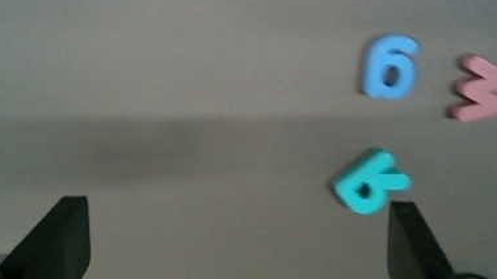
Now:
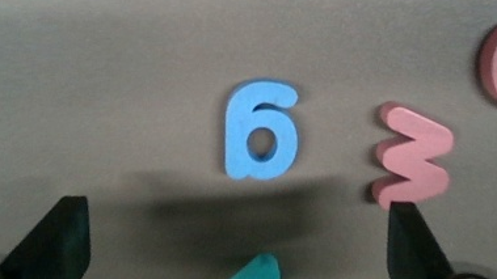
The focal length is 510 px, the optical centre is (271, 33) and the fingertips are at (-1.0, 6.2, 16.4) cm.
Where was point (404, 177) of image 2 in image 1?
[475, 101]
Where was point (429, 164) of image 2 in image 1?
[491, 94]
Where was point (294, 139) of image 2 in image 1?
[412, 74]
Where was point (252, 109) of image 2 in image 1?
[386, 53]
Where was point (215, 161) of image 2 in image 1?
[356, 84]
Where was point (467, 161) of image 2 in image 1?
out of view
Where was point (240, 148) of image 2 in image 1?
[376, 77]
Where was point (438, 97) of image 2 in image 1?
out of view
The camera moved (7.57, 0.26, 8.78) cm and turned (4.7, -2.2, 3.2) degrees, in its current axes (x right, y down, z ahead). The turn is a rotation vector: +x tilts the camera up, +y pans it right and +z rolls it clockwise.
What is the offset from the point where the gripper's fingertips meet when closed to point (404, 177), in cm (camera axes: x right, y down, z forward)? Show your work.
In image 1: (475, 101)
Lens distortion: small
Without the rotation = (475, 101) rotated by (-4.7, 2.2, -3.2) degrees = (506, 133)
Parallax in x = 506 - 404 = 102 px
Pixels from centre = 506 - 271 = 235 px
Depth = (focal length · move right - pixels from centre · move ahead) / parallax = (510 · 7.57 - 235 · 8.78) / 102 = (3860.7 - 2063.3) / 102 = 1797.4 / 102 = 17.6 cm
Right of the camera = (x - centre x) · depth / focal length = (404 - 271) · 17.6 / 510 = 4.6 cm
Down from the camera = (y - centre y) · depth / focal length = (177 - 33) · 17.6 / 510 = 5.0 cm
From the fingertips = (right, down, depth) - fingertips = (4.6, 5.0, 17.6) - (-1.0, 6.2, 16.4) = (5.6, -1.2, 1.2) cm
Is that point where the fingertips would close? no
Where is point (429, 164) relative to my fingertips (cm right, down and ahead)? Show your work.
In image 1: (491, 94)
Lens distortion: small
Without the rotation = (491, 94) rotated by (-4.7, 2.2, -3.2) degrees = (522, 125)
Parallax in x = 522 - 429 = 93 px
Pixels from centre = 522 - 271 = 251 px
Depth = (focal length · move right - pixels from centre · move ahead) / parallax = (510 · 7.57 - 251 · 8.78) / 93 = (3860.7 - 2203.78) / 93 = 1656.92 / 93 = 17.8 cm
Right of the camera = (x - centre x) · depth / focal length = (429 - 271) · 17.8 / 510 = 5.5 cm
Down from the camera = (y - centre y) · depth / focal length = (164 - 33) · 17.8 / 510 = 4.6 cm
From the fingertips = (right, down, depth) - fingertips = (5.5, 4.6, 17.8) - (-1.0, 6.2, 16.4) = (6.5, -1.6, 1.4) cm
Is that point where the fingertips would close? no
